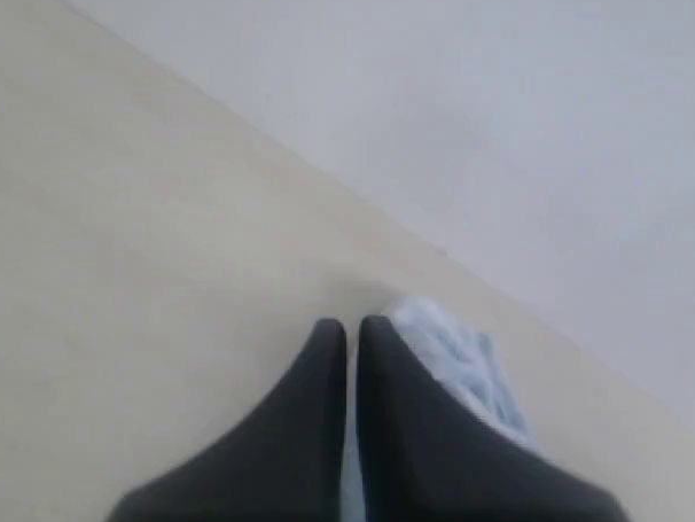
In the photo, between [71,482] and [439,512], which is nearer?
[439,512]

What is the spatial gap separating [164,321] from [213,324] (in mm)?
37

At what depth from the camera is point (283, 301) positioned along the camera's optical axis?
0.459 meters

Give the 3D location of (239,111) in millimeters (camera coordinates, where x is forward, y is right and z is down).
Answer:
(649, -126, -173)

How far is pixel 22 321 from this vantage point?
0.997 feet

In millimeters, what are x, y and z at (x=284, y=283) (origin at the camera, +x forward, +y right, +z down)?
(478, -53, 19)

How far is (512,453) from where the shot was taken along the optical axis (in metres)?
0.068

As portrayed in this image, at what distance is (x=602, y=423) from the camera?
0.702 metres

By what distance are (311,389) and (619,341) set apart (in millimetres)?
797

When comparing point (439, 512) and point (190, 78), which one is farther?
point (190, 78)

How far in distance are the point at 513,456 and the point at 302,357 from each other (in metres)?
0.040

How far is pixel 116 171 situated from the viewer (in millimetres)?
443

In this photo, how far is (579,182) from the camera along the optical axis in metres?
0.655

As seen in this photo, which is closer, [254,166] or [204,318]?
[204,318]

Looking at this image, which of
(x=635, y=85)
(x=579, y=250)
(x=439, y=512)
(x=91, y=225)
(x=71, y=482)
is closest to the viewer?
(x=439, y=512)

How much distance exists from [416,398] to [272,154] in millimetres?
596

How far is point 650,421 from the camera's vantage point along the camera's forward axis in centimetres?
81.5

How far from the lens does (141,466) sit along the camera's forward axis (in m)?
0.288

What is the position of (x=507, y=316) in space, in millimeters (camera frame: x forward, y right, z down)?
(746, 210, 72)

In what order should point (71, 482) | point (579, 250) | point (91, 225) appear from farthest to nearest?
point (579, 250)
point (91, 225)
point (71, 482)

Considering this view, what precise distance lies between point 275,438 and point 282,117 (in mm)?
611

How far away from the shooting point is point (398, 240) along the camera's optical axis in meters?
0.714

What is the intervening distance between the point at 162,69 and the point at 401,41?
0.268m
